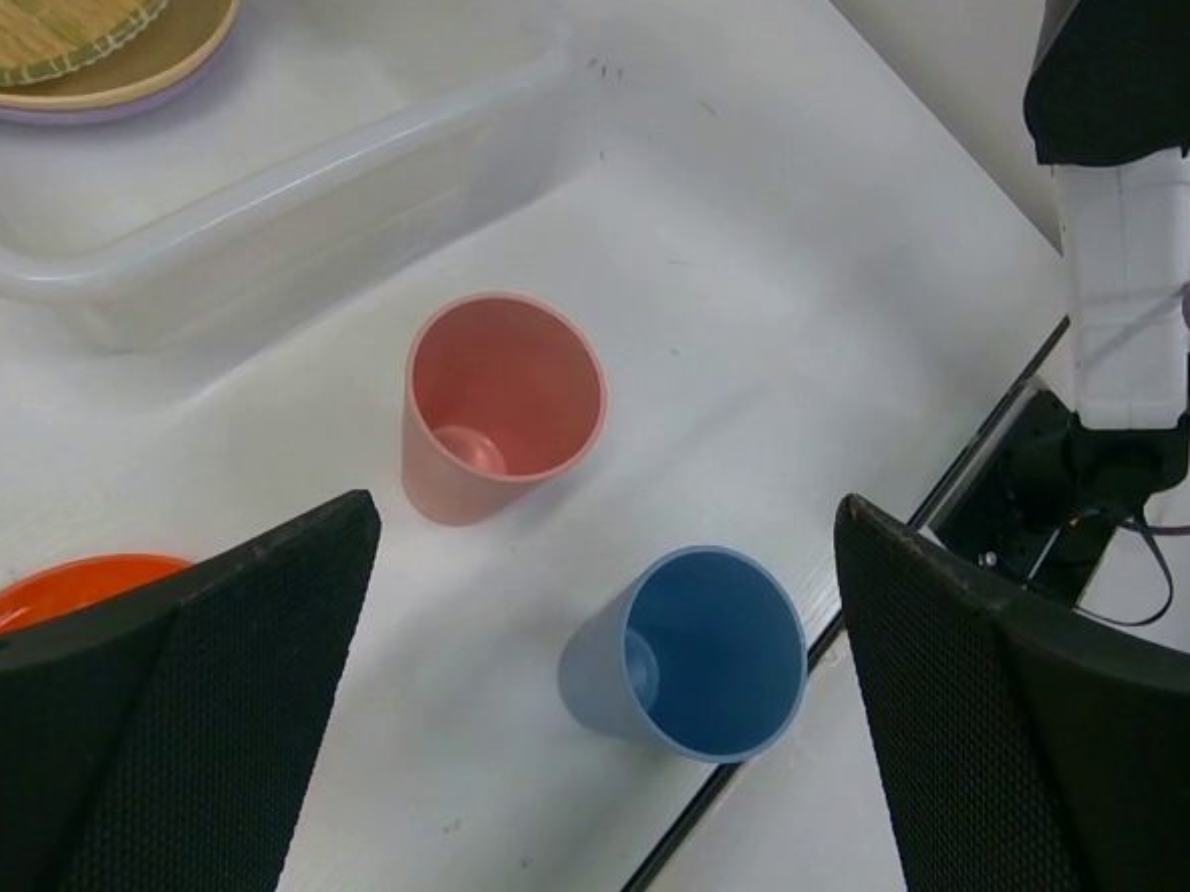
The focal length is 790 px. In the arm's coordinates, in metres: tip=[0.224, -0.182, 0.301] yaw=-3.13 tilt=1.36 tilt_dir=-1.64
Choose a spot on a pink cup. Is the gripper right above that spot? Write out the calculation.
Pink cup: at (504, 383)
Where the gripper would land: (407, 688)
Gap right in the image: about 0.023 m
Gap up in the image: about 0.144 m
Image right, in the arm's axes = (cos(yaw), sin(yaw)) = (cos(-3.13), sin(-3.13)) = (-1.000, -0.012)
Image up, in the arm's axes = (-sin(yaw), cos(yaw)) = (0.012, -1.000)
Move = gap right * image right + gap up * image up = 0.023 * (-1.000, -0.012) + 0.144 * (0.012, -1.000) = (-0.021, -0.144) m
Goal = tip + move = (0.224, -0.182) + (-0.021, -0.144) = (0.203, -0.326) m
Length of the move = sqrt((-0.021)^2 + (-0.144)^2) = 0.146 m
Lined up (within 0.02 m)? 0.146 >= 0.02, so no
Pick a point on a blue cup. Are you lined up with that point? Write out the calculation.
Blue cup: at (687, 665)
Where the gripper would land: (407, 688)
Gap right in the image: about 0.138 m
Gap up in the image: about 0.015 m
Image right, in the arm's axes = (cos(yaw), sin(yaw)) = (cos(-3.13), sin(-3.13)) = (-1.000, -0.012)
Image up, in the arm's axes = (-sin(yaw), cos(yaw)) = (0.012, -1.000)
Move = gap right * image right + gap up * image up = 0.138 * (-1.000, -0.012) + 0.015 * (0.012, -1.000) = (-0.138, -0.017) m
Goal = tip + move = (0.224, -0.182) + (-0.138, -0.017) = (0.086, -0.199) m
Length of the move = sqrt((-0.138)^2 + (-0.017)^2) = 0.139 m
Lined up (within 0.02 m)? 0.139 >= 0.02, so no
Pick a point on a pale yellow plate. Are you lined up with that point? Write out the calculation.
Pale yellow plate: at (196, 21)
Where the gripper would land: (407, 688)
Gap right in the image: about -0.170 m
Gap up in the image: about 0.342 m
Image right, in the arm's axes = (cos(yaw), sin(yaw)) = (cos(-3.13), sin(-3.13)) = (-1.000, -0.012)
Image up, in the arm's axes = (-sin(yaw), cos(yaw)) = (0.012, -1.000)
Move = gap right * image right + gap up * image up = -0.170 * (-1.000, -0.012) + 0.342 * (0.012, -1.000) = (0.174, -0.340) m
Goal = tip + move = (0.224, -0.182) + (0.174, -0.340) = (0.398, -0.522) m
Length of the move = sqrt(0.174^2 + (-0.340)^2) = 0.382 m
Lined up (within 0.02 m)? 0.382 >= 0.02, so no
